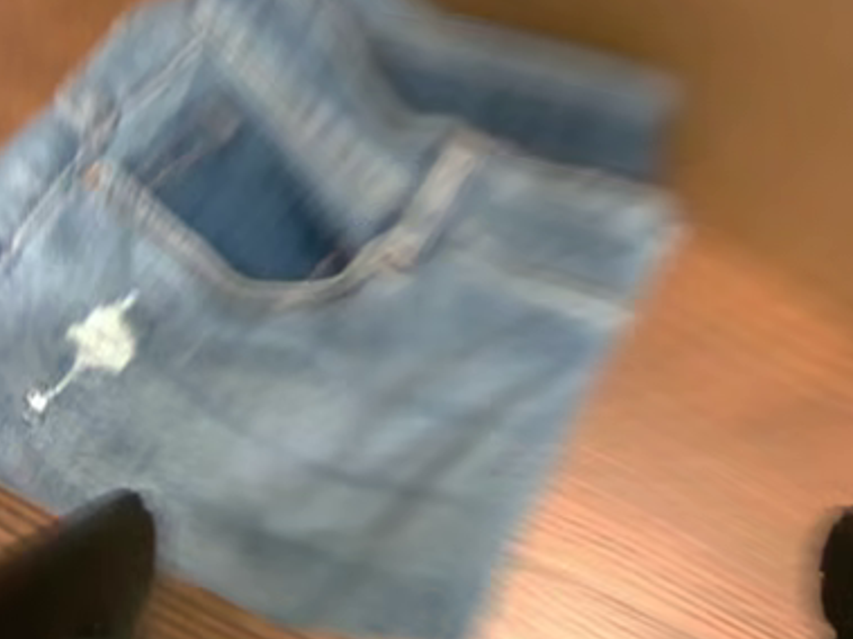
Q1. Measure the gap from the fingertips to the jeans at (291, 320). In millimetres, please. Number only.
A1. 159

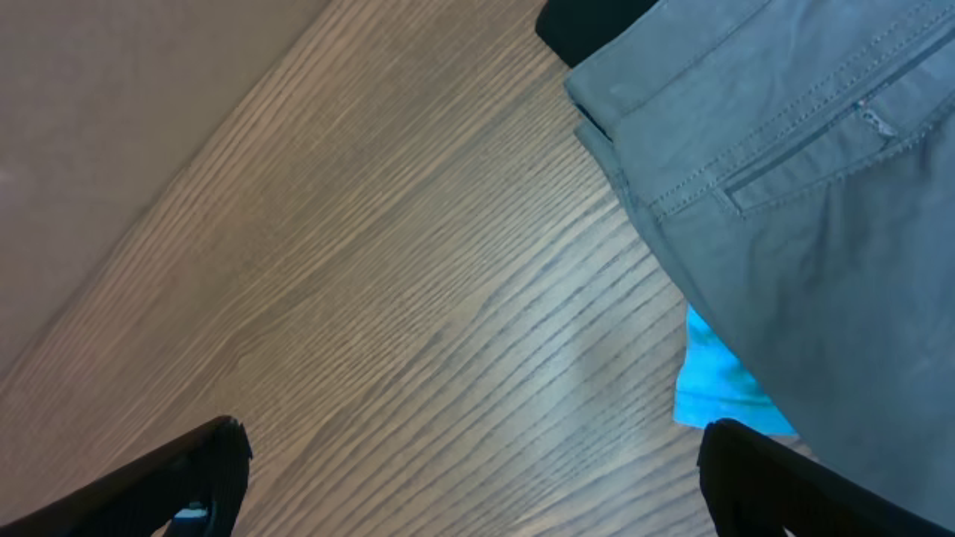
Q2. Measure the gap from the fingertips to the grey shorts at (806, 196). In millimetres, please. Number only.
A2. 209

